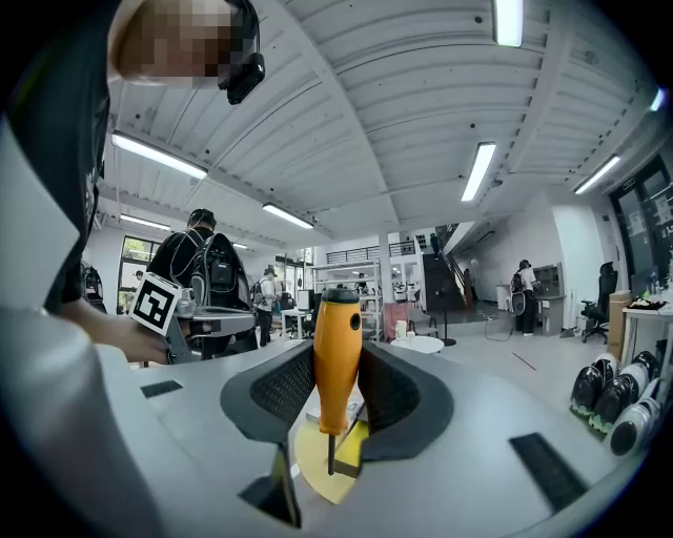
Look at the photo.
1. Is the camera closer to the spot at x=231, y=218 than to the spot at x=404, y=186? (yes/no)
no
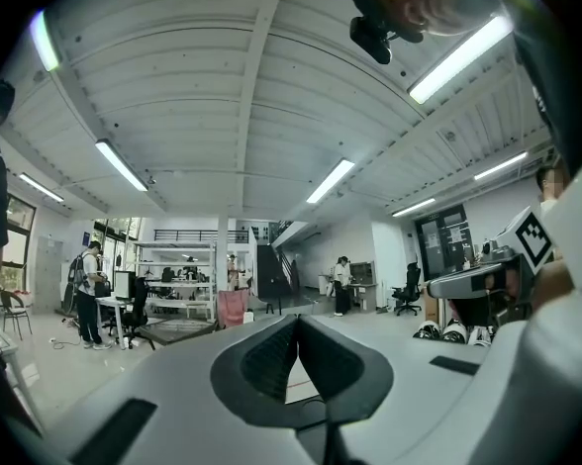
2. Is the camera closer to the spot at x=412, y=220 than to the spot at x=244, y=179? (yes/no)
no
